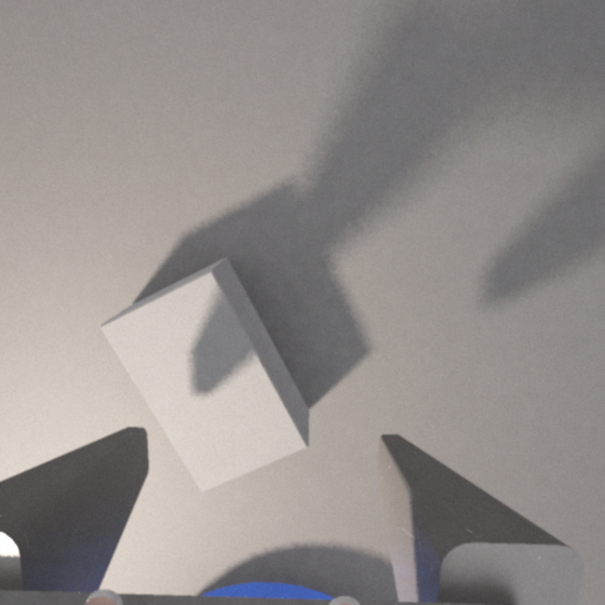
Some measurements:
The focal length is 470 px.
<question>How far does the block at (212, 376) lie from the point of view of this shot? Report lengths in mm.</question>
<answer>It's about 142 millimetres away.</answer>
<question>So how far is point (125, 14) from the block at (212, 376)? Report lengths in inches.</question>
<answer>Straight line: 4.4 inches.</answer>
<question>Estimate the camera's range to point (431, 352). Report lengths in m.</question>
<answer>It's 0.166 metres away.</answer>
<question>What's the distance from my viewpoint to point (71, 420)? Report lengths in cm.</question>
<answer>Point (71, 420) sits about 17.5 centimetres away.</answer>
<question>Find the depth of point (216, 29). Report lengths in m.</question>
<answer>It's 0.143 metres away.</answer>
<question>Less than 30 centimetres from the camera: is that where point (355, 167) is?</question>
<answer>yes</answer>
